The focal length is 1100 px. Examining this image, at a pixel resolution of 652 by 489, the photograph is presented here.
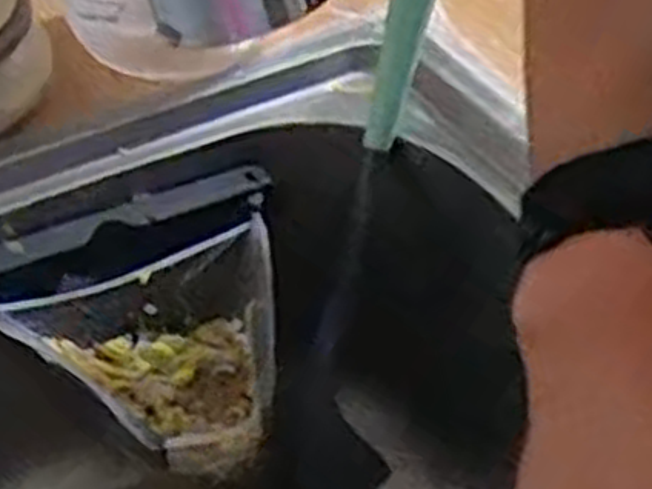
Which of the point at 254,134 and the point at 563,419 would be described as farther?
the point at 254,134

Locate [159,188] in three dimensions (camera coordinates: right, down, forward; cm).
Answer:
(-8.0, -2.7, 52.0)

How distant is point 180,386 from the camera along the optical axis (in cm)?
50.9

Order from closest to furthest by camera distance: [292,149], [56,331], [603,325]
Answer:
[603,325]
[56,331]
[292,149]

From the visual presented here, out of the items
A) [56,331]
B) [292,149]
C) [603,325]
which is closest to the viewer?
[603,325]

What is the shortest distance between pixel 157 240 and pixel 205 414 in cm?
8.4

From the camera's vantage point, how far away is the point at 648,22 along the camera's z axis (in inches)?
14.56

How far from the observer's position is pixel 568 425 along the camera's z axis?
0.345 m

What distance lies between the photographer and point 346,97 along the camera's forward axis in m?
0.544

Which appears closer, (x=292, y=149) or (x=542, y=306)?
(x=542, y=306)

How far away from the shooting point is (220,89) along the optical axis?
54.0cm

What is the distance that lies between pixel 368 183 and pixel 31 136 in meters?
0.164

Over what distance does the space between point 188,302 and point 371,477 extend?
13.8cm

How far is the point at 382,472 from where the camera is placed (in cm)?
57.4

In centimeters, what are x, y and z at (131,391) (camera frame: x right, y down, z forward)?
(-8.6, 6.5, 48.0)

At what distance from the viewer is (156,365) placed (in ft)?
1.667

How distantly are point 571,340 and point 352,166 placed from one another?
0.203 m

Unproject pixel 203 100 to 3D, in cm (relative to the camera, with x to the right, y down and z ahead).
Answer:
(-6.0, -7.0, 53.7)

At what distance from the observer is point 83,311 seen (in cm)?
49.2

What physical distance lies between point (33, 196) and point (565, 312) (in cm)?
25.9

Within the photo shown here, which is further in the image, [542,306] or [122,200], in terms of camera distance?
[122,200]

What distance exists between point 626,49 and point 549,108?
2.9 cm

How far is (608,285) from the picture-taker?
348 millimetres
